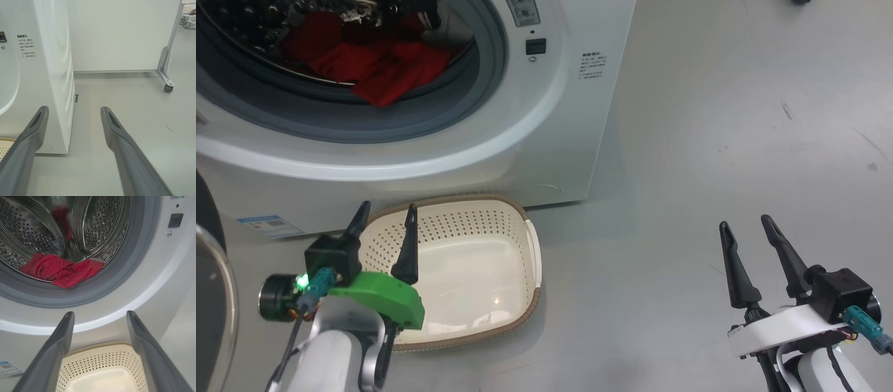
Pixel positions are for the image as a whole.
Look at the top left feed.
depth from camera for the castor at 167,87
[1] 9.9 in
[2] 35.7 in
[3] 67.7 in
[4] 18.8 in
[2]
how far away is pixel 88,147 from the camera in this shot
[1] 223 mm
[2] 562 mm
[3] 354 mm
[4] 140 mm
[2]
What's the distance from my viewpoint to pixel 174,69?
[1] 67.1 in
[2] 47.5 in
[2]
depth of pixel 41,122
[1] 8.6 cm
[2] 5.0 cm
[1]
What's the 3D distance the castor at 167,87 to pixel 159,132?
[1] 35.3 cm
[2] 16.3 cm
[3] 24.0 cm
[1]
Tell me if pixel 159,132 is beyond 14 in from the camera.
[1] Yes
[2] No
[1]
